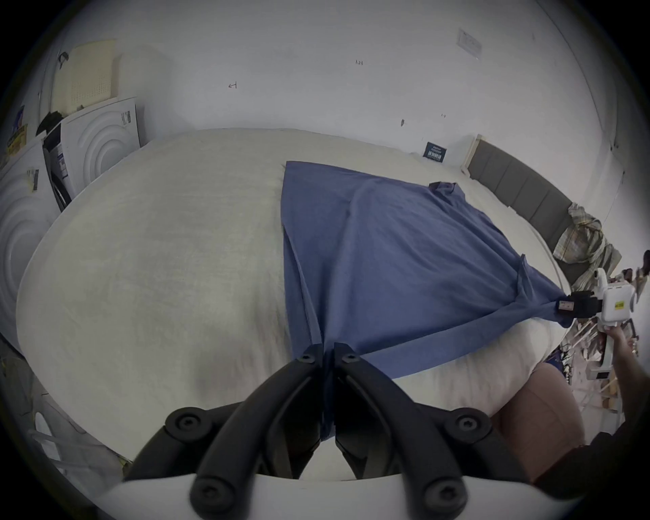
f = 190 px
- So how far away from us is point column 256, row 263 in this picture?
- 21.9 centimeters.
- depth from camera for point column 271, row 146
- 53.4 centimeters.
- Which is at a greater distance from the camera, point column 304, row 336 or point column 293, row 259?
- Point column 293, row 259.
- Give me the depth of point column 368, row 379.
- 6.9 centimeters.
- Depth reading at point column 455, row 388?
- 14.6 centimeters.
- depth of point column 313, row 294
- 18.9 centimeters.
